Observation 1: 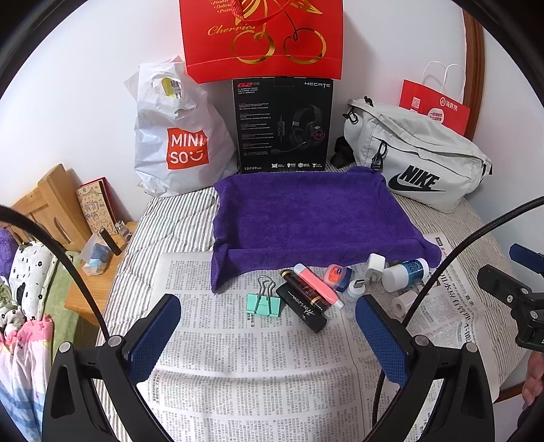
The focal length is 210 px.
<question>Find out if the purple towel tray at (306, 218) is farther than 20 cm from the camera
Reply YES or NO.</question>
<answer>YES</answer>
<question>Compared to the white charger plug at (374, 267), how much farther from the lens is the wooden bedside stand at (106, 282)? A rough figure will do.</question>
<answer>I'd say 21 cm.</answer>
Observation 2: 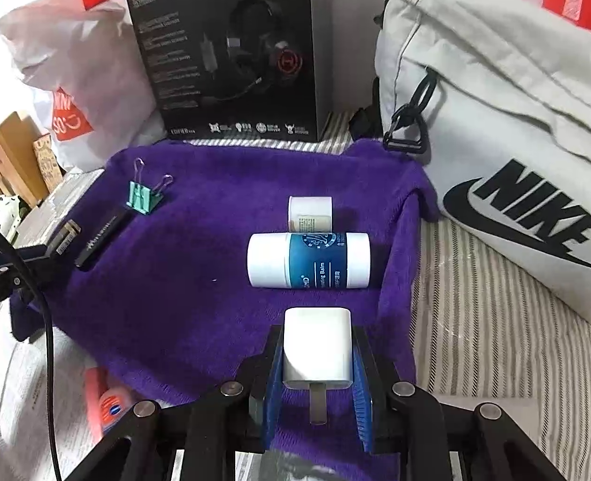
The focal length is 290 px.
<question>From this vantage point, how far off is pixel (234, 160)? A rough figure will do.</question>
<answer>26 cm.</answer>
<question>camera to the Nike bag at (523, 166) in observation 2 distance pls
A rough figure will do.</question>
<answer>That's 13 cm.</answer>
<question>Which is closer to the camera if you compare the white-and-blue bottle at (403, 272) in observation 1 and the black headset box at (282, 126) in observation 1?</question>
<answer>The white-and-blue bottle is closer to the camera.</answer>
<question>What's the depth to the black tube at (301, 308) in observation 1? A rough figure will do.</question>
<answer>Roughly 25 cm from the viewpoint.</answer>
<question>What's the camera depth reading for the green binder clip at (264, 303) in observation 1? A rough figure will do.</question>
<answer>Depth: 25 cm.</answer>
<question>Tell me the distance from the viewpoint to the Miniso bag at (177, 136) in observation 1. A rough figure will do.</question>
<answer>It's 34 cm away.</answer>
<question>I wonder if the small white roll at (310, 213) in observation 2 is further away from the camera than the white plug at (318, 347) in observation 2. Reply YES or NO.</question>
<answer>YES</answer>
